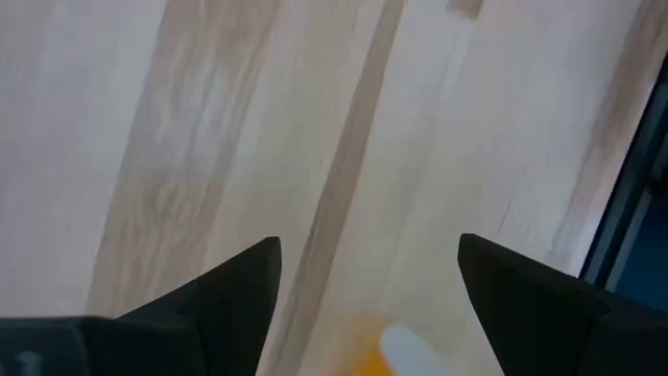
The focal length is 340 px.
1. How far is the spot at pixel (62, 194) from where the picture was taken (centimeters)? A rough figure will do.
It's 15 centimeters away.
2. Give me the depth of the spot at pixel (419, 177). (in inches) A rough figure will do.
It's 6 inches away.
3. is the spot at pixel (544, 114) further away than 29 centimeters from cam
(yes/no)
No
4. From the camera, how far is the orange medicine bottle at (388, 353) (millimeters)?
Its depth is about 170 millimeters.
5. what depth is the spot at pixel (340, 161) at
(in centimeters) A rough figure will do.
It's roughly 16 centimeters from the lens.
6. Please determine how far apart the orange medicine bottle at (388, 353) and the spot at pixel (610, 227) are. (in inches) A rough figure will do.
About 5 inches, straight-line.
